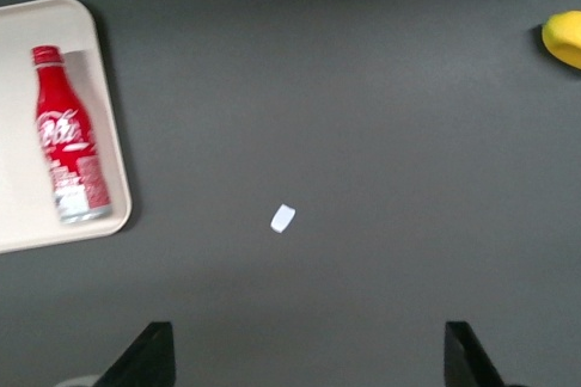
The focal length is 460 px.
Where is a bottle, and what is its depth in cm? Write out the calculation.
Pixel: (81, 198)
Edge pixels: (44, 46), (87, 220)
Size in pixels = √((87 − 44)² + (220 − 46)²) = 179 px
Real size ≈ 19.1 cm
Distance from the camera = focal length × real size / size in pixels = 460 × 19.1 / 179 = 49.1 cm
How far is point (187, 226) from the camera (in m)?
0.528
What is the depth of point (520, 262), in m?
0.524
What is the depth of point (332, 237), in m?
0.525
